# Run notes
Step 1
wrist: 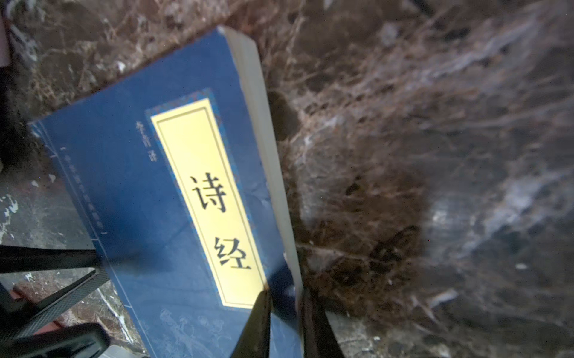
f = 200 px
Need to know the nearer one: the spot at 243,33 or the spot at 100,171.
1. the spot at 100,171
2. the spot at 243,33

2

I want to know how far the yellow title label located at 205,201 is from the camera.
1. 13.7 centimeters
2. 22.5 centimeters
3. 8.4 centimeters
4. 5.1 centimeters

3

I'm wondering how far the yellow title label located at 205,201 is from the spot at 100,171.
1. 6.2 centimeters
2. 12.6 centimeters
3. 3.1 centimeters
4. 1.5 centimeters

1

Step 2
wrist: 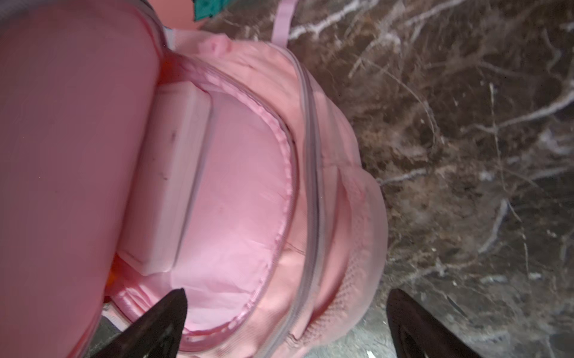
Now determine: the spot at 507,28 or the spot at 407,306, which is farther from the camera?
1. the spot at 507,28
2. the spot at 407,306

1

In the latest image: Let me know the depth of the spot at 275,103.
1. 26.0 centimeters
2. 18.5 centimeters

2

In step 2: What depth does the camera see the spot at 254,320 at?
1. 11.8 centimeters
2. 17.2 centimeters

2

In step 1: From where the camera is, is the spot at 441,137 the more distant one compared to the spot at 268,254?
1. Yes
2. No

2

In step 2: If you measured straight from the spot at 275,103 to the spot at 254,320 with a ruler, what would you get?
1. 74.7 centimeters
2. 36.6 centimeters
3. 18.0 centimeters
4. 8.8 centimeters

3

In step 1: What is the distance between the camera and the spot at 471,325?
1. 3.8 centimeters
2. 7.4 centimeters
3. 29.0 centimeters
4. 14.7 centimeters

2

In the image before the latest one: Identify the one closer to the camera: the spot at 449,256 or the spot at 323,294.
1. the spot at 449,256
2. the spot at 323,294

1

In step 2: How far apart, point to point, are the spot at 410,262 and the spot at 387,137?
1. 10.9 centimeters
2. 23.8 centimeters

1

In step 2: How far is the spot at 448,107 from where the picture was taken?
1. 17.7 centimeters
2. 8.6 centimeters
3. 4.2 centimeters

1

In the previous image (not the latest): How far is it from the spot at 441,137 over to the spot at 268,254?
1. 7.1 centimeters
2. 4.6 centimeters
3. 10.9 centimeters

1

